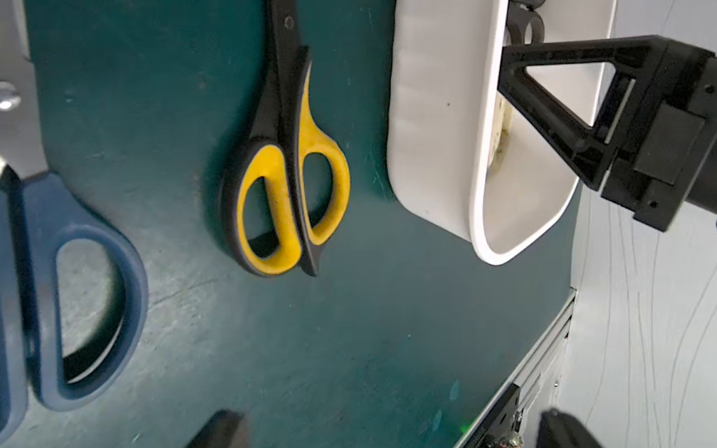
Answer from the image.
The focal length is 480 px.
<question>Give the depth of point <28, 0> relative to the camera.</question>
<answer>5 inches</answer>
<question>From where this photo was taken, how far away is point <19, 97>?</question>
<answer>5 inches</answer>
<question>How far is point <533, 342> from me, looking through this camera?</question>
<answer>22 inches</answer>
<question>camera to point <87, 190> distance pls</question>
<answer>6 inches</answer>
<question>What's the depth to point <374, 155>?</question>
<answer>10 inches</answer>
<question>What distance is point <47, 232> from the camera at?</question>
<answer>5 inches</answer>
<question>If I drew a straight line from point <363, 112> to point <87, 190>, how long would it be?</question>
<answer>5 inches</answer>
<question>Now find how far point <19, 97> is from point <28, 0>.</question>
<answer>1 inch</answer>
